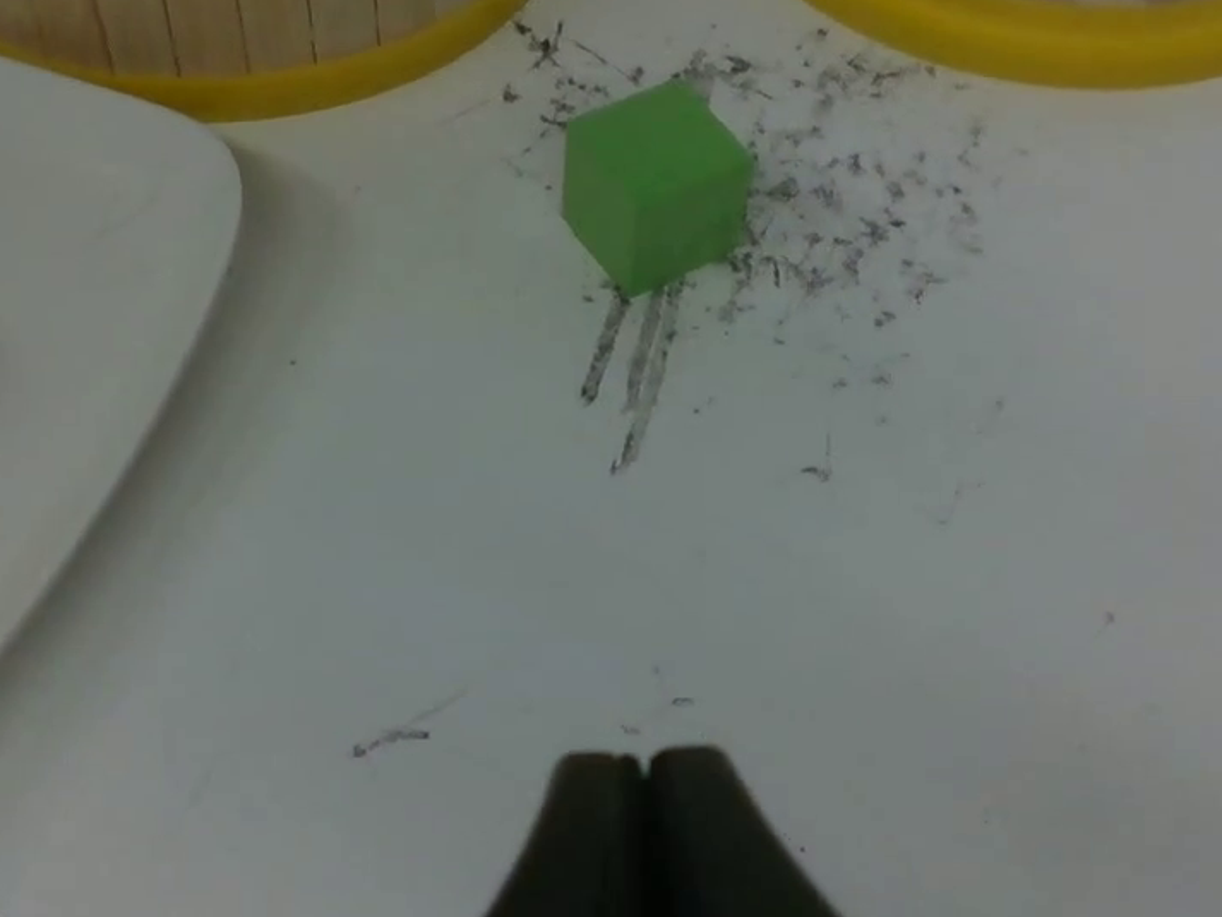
A grasp on the green block requires a jaw opening of about 50 millimetres.
The camera is separated from the green block by 380 millimetres.
